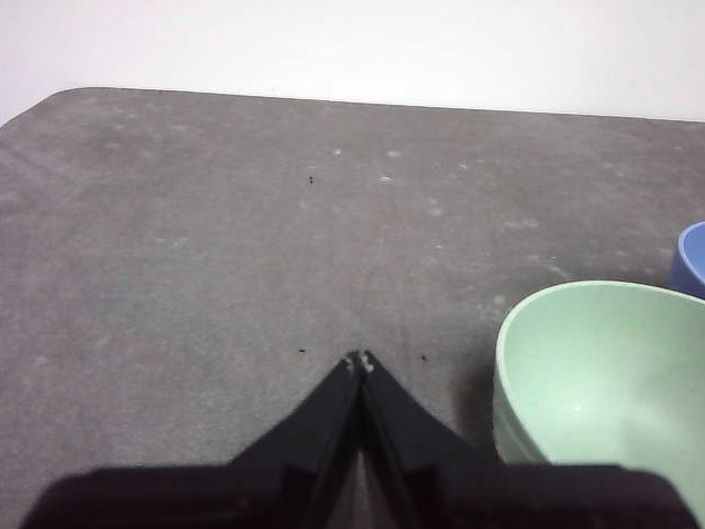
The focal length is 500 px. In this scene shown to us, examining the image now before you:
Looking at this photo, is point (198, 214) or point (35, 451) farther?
point (198, 214)

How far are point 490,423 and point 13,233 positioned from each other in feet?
1.23

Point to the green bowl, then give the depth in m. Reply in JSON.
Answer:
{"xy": [606, 388], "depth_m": 0.263}

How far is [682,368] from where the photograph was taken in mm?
251

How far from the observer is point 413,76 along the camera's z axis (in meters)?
0.76

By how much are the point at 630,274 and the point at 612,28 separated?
0.49 m

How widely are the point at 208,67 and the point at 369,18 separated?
240 mm

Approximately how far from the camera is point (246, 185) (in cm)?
49.8

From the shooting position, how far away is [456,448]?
0.08 m

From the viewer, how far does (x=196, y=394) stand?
0.899ft

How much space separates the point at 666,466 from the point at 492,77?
2.129 feet

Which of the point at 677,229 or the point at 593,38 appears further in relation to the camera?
the point at 593,38

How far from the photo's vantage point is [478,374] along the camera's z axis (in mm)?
302

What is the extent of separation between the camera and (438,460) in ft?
0.26

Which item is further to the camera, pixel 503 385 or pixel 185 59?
pixel 185 59

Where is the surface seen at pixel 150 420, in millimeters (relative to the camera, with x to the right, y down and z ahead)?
(-102, 79, 259)

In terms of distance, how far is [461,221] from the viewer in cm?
46.6

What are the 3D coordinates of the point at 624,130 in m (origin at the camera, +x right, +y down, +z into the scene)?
(0.396, -0.195, 0.737)
